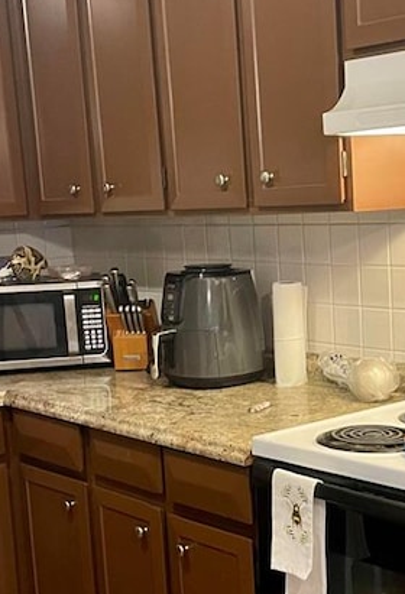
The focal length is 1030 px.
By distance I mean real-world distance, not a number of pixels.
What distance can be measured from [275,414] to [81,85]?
4.17ft

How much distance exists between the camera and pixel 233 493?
2233 millimetres

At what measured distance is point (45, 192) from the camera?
11.1 feet

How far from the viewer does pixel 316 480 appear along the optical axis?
2.00m

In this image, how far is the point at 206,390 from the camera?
9.14 feet

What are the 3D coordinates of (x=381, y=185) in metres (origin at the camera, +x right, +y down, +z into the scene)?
(0.42, -0.26, 2.43)

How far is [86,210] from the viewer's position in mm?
3247

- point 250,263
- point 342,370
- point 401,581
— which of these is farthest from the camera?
point 250,263

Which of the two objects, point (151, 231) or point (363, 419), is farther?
point (151, 231)

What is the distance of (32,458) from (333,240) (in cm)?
105

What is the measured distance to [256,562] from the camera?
220 cm

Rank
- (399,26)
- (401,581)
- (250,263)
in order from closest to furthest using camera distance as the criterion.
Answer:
1. (401,581)
2. (399,26)
3. (250,263)

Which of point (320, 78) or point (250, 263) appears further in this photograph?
point (250, 263)

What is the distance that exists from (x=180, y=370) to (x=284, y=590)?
34.1 inches

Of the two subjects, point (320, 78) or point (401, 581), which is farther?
point (320, 78)

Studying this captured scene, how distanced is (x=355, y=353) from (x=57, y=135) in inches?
47.0

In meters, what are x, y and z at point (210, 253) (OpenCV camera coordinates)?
(0.03, -0.13, 3.29)

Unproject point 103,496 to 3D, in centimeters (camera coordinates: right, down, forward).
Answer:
(-26, 52, 267)

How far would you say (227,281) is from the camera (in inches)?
110

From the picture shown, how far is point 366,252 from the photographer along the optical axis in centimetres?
276

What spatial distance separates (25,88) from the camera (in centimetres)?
339

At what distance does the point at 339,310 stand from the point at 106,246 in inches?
45.0

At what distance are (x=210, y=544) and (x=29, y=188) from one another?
155cm
